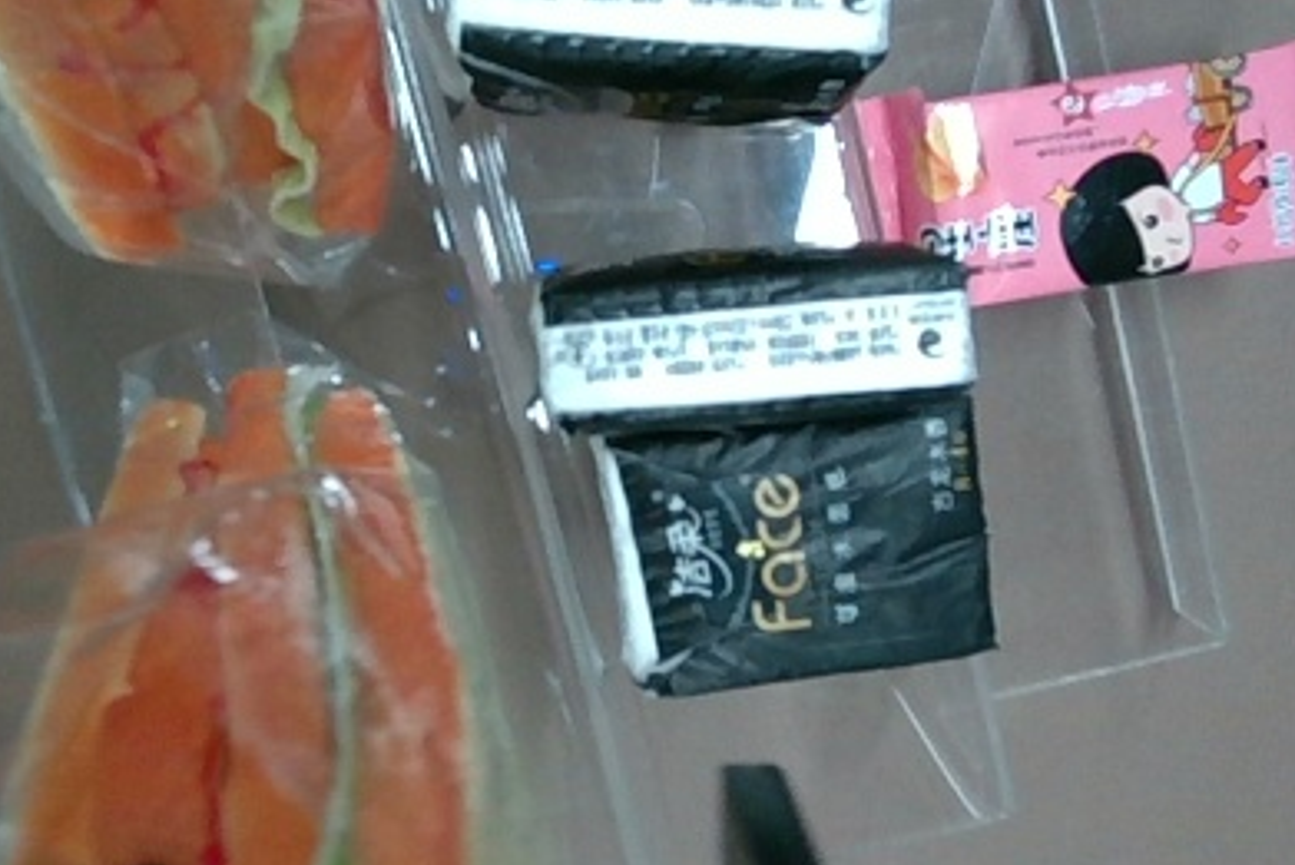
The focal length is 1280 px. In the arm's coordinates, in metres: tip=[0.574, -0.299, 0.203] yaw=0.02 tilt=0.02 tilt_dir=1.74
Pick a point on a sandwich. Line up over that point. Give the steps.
Sandwich: pixel (273, 704)
Where the gripper would land: (471, 808)
Gap right in the picture ≈ -0.020 m
Gap up in the picture ≈ 0.018 m
Picture right, in the arm's axes = (cos(yaw), sin(yaw)) = (cos(0.02), sin(0.02)) = (1.000, 0.020)
Picture up, in the arm's axes = (-sin(yaw), cos(yaw)) = (-0.020, 1.000)
Move = gap right · picture right + gap up · picture up = -0.020 · (1.000, 0.020) + 0.018 · (-0.020, 1.000) = (-0.020, 0.018) m
Target = tip + move = (0.574, -0.299) + (-0.020, 0.018) = (0.554, -0.281) m
Distance to move = √((-0.020)² + 0.018²) = 0.027 m
Lined up before the move (within 0.02 m)? 0.027 ≥ 0.02, so no
